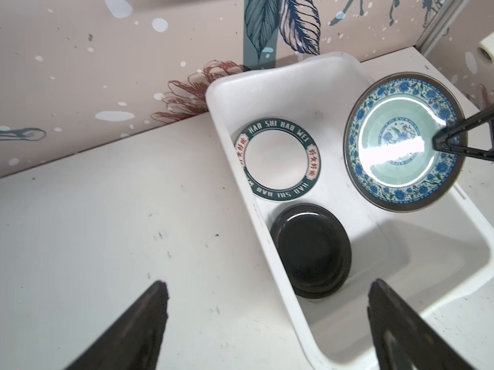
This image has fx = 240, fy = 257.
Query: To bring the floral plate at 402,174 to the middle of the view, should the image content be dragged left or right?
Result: left
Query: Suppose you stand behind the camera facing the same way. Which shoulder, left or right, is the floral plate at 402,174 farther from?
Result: left
